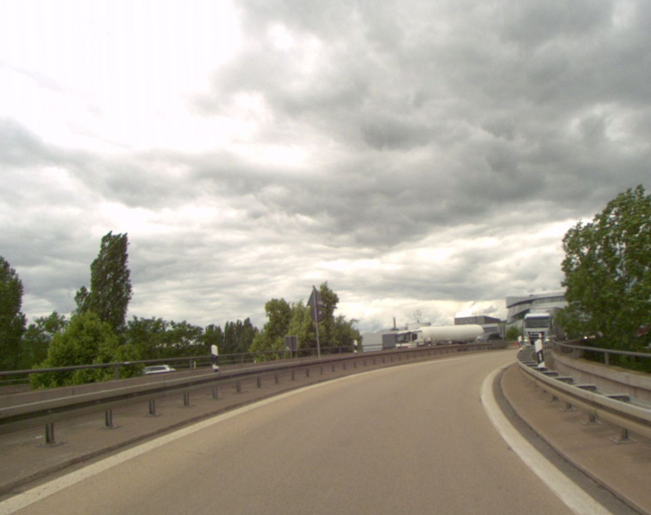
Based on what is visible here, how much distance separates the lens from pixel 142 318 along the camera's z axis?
55.6m

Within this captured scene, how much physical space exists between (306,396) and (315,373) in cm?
729

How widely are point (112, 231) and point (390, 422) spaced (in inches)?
2075

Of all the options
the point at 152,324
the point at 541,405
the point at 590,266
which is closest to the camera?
the point at 541,405

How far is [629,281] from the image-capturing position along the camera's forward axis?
35804mm

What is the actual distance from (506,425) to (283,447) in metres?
3.86

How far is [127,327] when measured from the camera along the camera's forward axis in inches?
2104

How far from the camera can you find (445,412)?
9618 millimetres

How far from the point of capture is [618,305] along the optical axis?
1353 inches

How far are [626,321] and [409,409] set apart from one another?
1131 inches

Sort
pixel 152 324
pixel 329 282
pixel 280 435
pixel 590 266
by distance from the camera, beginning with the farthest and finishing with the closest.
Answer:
pixel 152 324 → pixel 590 266 → pixel 329 282 → pixel 280 435

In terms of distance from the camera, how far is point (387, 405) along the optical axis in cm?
1073

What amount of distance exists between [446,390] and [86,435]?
29.0 feet

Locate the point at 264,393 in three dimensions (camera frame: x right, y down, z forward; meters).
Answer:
(-1.71, 3.90, 13.88)

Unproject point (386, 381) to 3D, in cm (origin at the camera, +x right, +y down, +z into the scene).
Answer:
(209, 414, 1596)

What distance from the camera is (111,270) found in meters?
53.7

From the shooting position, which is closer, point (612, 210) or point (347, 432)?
point (347, 432)

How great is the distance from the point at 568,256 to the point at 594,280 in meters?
2.64

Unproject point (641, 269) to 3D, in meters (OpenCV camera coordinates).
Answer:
(21.71, 0.92, 33.28)

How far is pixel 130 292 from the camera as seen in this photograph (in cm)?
5478

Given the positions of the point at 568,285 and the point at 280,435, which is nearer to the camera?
the point at 280,435

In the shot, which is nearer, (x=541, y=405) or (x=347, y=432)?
(x=347, y=432)

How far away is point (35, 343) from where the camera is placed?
5740 cm
